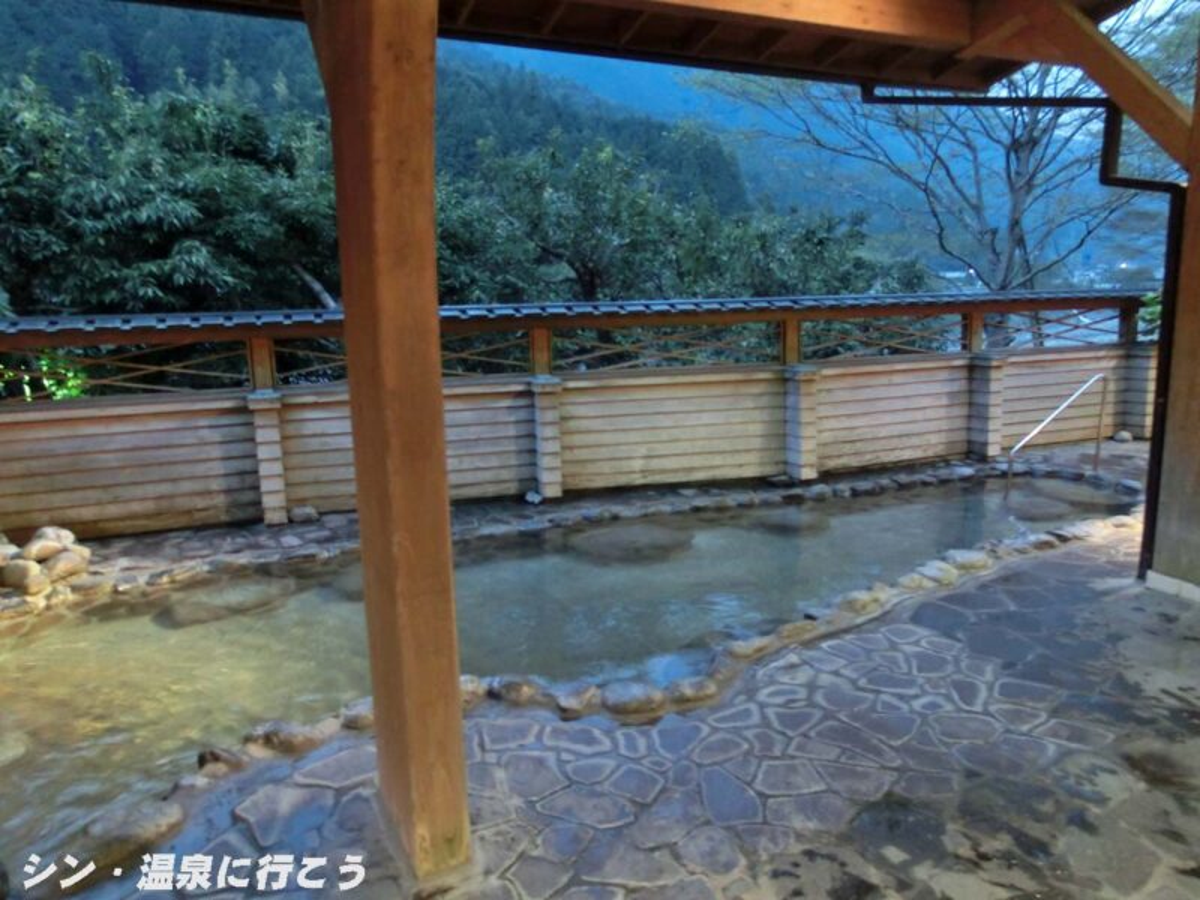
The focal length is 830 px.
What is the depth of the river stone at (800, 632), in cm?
374.7
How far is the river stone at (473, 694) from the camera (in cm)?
317.0
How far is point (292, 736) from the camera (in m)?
2.75
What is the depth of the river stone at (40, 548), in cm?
471.1
